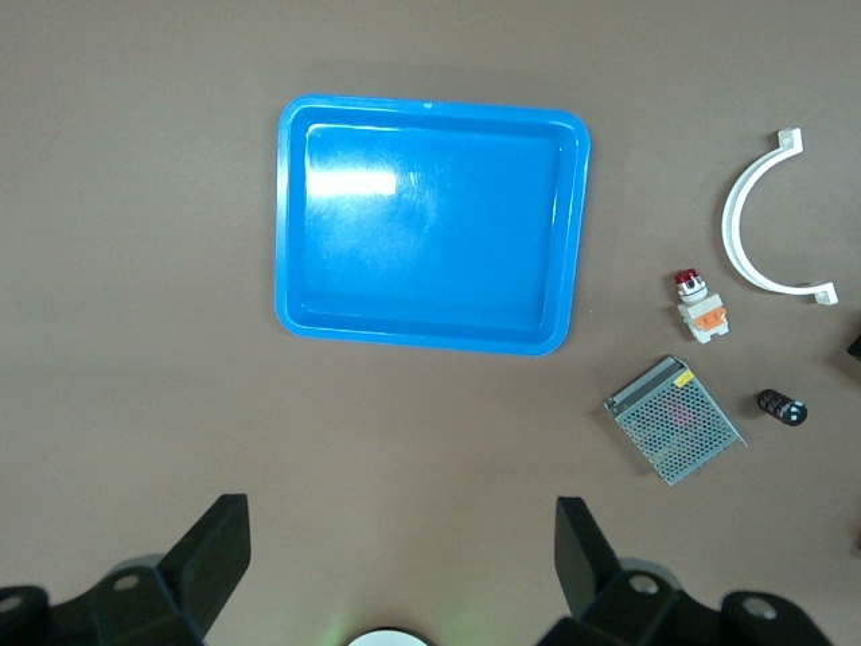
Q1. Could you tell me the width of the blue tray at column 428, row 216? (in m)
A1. 0.333m

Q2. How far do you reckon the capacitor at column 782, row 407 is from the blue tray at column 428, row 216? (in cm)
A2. 45.1cm

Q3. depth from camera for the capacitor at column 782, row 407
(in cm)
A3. 57.7cm

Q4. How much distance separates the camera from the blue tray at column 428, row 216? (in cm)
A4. 59.6cm

